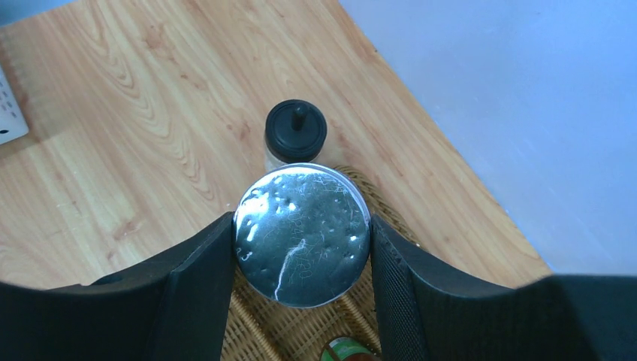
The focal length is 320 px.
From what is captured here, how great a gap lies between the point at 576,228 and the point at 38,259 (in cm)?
60.3

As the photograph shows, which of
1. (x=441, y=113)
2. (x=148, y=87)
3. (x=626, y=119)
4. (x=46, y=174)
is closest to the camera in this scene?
(x=626, y=119)

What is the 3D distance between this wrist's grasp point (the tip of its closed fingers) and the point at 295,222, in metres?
0.021

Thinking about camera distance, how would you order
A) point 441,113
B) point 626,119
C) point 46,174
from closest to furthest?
point 626,119 < point 46,174 < point 441,113

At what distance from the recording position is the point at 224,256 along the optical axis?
11.4 cm

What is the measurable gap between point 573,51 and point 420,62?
0.181 metres

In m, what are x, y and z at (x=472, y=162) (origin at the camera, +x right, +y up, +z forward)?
(0.219, 0.022, 0.450)

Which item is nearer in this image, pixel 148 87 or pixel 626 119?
pixel 626 119

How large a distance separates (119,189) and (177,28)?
0.240 meters

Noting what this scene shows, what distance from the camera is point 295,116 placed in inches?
11.37

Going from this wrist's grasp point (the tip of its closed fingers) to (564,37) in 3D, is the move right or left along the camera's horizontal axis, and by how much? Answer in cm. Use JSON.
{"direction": "right", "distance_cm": 22.3}

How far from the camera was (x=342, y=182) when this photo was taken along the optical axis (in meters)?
0.132

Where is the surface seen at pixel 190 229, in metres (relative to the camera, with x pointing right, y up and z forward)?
(-0.148, -0.061, 0.381)

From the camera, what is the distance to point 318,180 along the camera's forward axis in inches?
5.15

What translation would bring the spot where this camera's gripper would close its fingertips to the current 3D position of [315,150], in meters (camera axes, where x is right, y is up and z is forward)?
(0.006, 0.047, 0.170)

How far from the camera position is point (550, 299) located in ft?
0.123

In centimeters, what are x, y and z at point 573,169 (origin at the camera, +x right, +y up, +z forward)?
(27.0, 0.9, 33.4)

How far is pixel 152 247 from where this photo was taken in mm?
369

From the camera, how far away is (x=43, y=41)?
16.55 inches

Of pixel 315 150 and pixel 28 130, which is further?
pixel 28 130

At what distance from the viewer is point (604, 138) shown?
0.295 m

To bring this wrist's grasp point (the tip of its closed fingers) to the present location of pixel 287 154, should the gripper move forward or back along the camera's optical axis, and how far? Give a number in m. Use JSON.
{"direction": "forward", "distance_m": 0.165}

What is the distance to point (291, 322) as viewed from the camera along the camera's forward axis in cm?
5.0

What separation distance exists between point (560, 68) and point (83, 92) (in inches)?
21.10

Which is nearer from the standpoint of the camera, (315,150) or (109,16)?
(315,150)

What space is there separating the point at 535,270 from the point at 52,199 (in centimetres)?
60.9

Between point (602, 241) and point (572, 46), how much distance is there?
0.215 meters
